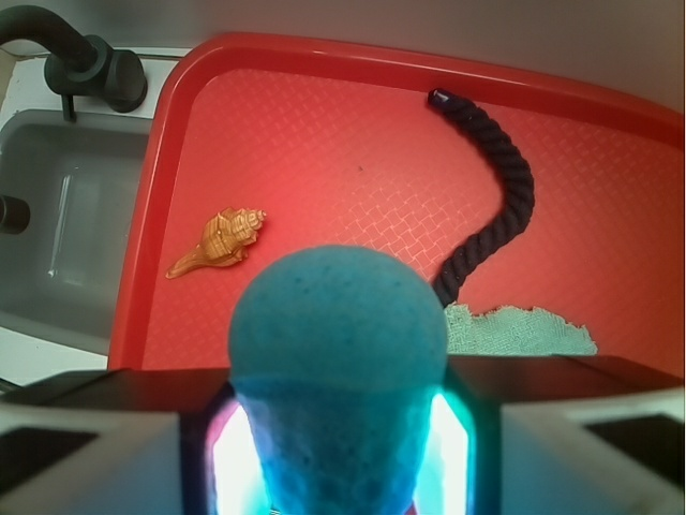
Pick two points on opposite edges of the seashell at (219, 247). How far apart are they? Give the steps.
True span ≈ 2.8 cm
Endpoints: (203, 234), (237, 262)
Span in the image = √((237 - 203)² + (262 - 234)²) = 44 px
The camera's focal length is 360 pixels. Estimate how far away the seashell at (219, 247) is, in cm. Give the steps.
Distance from the camera = focal length · true span / span in the image = 360 · 2.8 / 44 = 22.9 cm
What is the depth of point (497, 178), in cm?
23.3
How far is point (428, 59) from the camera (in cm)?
22.8
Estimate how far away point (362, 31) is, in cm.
22.3
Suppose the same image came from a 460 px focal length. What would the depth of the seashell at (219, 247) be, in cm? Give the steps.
Distance from the camera = focal length · true span / span in the image = 460 · 2.8 / 44 = 29.3 cm
